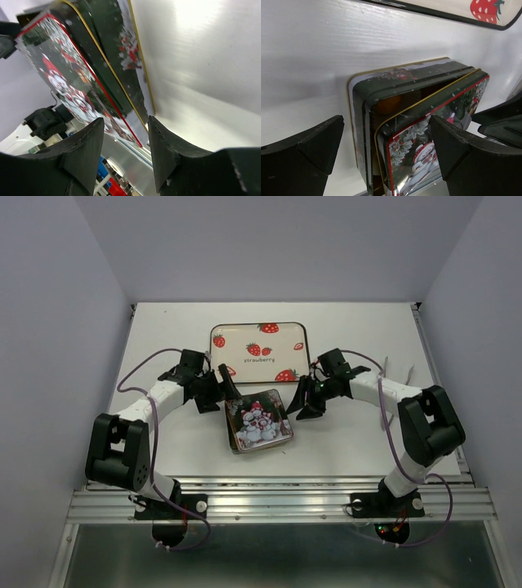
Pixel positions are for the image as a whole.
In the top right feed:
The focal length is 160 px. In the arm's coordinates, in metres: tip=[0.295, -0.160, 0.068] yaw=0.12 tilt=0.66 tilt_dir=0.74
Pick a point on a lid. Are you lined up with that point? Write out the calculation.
Lid: pixel (424, 142)
Where the gripper would land if lowered straight down: (386, 117)
Offset right in the image ≈ 0.040 m
Offset up in the image ≈ -0.044 m
Image right, in the arm's axes = (cos(yaw), sin(yaw)) = (cos(0.12), sin(0.12)) = (0.993, 0.120)
Image up, in the arm's axes = (-sin(yaw), cos(yaw)) = (-0.120, 0.993)
Move = offset right · image right + offset up · image up = 0.040 · (0.993, 0.120) + (-0.044) · (-0.120, 0.993) = (0.045, -0.039) m
Target = tip + move = (0.295, -0.160) + (0.045, -0.039) = (0.340, -0.199) m
Length of the move = √(0.045² + (-0.039)²) = 0.060 m
Lined up (within 0.02 m)? 0.060 ≥ 0.02, so no
